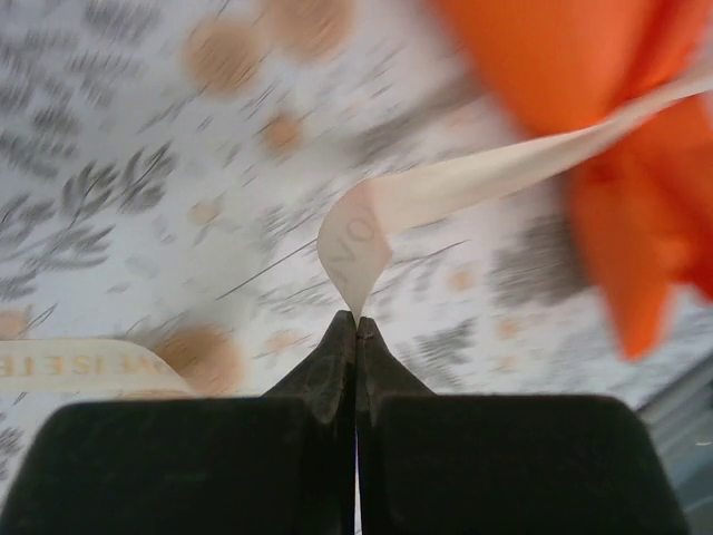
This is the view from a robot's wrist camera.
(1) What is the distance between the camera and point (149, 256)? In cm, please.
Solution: approximately 19.0 cm
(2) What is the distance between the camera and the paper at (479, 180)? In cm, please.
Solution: approximately 19.9 cm
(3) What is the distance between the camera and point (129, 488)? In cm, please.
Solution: approximately 3.0 cm
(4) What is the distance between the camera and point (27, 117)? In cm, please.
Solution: approximately 15.8 cm
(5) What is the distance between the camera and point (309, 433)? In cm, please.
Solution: approximately 4.1 cm
